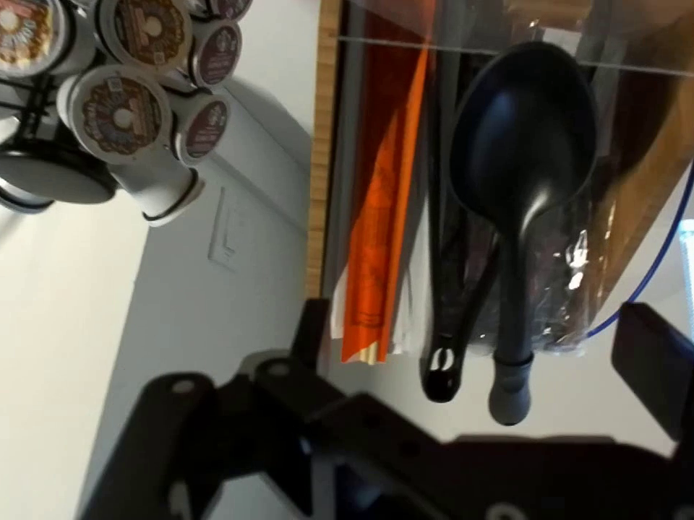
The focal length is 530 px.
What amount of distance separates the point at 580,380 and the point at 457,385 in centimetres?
61.0

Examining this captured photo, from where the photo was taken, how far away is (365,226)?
0.921ft

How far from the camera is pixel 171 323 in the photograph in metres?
0.686

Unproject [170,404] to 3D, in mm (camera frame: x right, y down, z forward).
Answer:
(-34, 28, 103)

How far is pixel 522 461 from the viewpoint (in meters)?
0.088

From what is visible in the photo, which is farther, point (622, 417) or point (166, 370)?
point (622, 417)

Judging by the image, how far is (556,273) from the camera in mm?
291

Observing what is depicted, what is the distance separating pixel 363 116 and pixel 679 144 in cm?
14.2

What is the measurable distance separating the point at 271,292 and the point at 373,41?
0.691 metres

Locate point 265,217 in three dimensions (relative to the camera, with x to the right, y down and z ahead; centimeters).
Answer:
(-13.4, -7.0, 88.6)

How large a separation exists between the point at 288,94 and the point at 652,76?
0.641m

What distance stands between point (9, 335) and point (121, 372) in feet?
0.651

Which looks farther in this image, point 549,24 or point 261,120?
point 261,120

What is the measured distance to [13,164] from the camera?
0.312 m

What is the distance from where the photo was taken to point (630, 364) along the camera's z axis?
146 millimetres

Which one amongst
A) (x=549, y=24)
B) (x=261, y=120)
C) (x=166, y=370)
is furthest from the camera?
(x=261, y=120)

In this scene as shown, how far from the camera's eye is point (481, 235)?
29.0 centimetres

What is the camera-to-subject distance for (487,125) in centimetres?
21.8

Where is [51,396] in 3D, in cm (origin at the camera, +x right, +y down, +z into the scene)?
(-34.2, 15.9, 63.3)

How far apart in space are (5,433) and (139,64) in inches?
21.67

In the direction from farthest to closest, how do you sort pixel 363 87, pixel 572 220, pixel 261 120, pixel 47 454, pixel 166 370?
pixel 261 120, pixel 166 370, pixel 47 454, pixel 572 220, pixel 363 87

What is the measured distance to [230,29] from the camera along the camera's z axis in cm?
35.6

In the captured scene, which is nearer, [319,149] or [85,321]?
[319,149]
